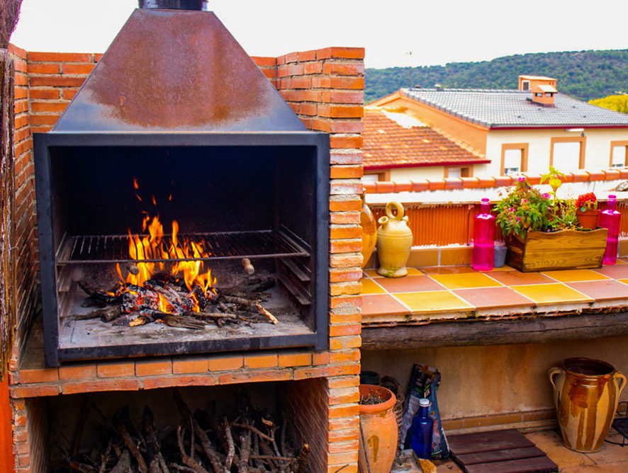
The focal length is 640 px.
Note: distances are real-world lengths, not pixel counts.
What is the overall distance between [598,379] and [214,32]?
3037mm

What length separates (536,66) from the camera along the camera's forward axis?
30781mm

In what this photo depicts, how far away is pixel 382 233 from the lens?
13.5ft

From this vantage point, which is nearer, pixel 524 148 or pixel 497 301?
pixel 497 301

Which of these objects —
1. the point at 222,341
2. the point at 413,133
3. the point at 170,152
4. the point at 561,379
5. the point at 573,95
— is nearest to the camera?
the point at 222,341

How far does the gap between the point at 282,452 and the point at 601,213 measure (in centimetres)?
274

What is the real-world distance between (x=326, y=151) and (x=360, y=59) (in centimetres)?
43

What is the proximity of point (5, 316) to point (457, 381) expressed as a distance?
2.92 metres

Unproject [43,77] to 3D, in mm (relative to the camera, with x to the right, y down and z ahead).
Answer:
(-1378, -811, 3246)

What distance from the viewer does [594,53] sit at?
102ft

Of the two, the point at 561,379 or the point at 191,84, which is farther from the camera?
the point at 561,379

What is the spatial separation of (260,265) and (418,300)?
957mm

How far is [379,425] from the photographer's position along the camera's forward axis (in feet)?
11.0

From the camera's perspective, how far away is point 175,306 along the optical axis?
3.25 meters

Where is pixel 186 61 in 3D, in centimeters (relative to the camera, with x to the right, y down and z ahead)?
(-59, -81, 296)

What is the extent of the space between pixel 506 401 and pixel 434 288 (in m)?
1.04

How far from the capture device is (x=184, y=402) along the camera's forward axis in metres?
3.66

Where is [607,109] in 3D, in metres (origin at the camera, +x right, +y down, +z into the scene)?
(10.95, -4.76, 23.81)

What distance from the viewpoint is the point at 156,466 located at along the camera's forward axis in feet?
10.4

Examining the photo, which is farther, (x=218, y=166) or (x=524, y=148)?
(x=524, y=148)

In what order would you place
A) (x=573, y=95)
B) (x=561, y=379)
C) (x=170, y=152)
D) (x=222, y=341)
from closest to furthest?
1. (x=222, y=341)
2. (x=170, y=152)
3. (x=561, y=379)
4. (x=573, y=95)

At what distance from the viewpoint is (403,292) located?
152 inches

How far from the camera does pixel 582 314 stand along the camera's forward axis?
147 inches
